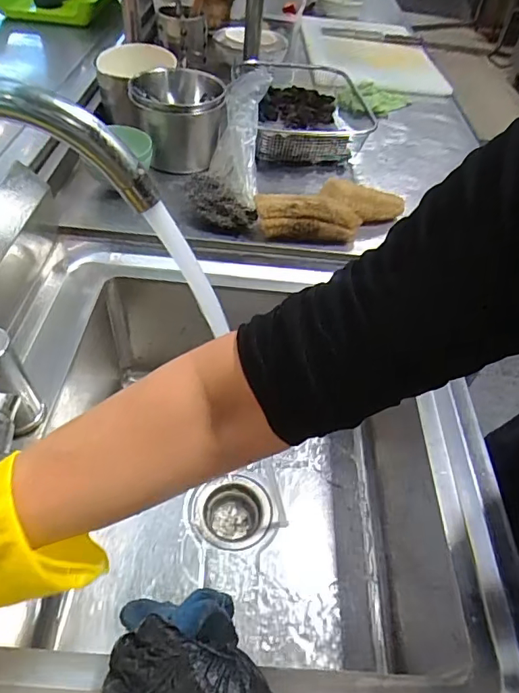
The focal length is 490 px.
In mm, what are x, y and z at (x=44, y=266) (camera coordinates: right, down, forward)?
(-315, -116, 718)

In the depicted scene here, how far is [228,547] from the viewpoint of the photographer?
2.207 ft

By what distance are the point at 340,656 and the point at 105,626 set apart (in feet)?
0.934

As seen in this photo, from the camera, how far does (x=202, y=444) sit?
0.285 metres

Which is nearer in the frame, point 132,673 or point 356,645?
point 132,673

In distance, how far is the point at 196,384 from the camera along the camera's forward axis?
28.4 centimetres

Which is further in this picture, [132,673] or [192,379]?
[132,673]

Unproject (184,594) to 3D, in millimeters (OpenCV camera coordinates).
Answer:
(-95, 314, 622)

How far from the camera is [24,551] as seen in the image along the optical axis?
28.5cm

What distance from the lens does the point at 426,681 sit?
38.7 centimetres

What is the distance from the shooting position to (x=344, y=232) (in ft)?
2.430

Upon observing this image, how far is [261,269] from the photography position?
0.722 meters

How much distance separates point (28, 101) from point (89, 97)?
0.790m

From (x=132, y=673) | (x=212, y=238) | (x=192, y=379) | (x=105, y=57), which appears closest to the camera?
(x=192, y=379)

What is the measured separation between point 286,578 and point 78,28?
3.916 ft

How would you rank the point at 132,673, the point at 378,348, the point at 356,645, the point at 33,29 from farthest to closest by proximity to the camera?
the point at 33,29 → the point at 356,645 → the point at 132,673 → the point at 378,348

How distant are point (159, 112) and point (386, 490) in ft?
2.166

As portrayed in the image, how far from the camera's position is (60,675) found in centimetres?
36.9

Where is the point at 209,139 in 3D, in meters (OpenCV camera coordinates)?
(-0.088, -0.359, 0.853)

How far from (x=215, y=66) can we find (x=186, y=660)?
4.173 ft

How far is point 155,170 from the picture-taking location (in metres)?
0.856

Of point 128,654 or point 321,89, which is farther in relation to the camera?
point 321,89

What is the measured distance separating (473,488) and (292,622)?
285mm
